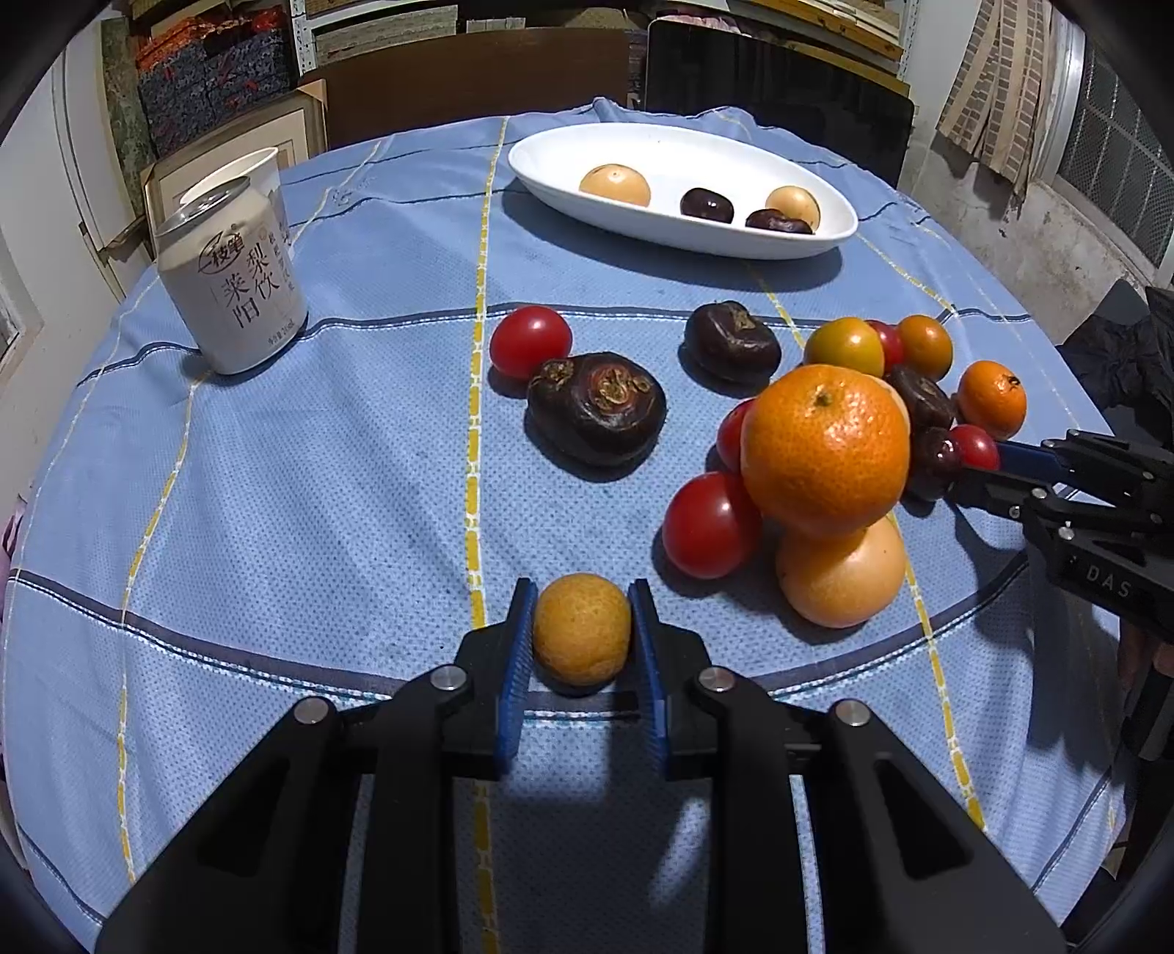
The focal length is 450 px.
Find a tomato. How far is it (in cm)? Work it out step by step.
Position in the image: (711, 531)
Opposite edges: (684, 485), (733, 569)
Span in pixels = √((733 - 684)² + (569 - 485)²) = 97 px
Actual span ≈ 2.8 cm
Depth = focal length · actual span / span in pixels = 450 · 2.8 / 97 = 13.0 cm
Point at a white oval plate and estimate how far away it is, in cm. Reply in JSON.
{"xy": [679, 160], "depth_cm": 33.0}
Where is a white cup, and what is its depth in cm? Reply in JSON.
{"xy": [258, 166], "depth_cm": 16.6}
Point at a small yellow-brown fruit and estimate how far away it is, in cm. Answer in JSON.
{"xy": [580, 614], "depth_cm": 10.5}
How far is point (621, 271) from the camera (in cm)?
22.4
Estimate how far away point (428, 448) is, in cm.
15.8
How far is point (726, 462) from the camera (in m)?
0.146
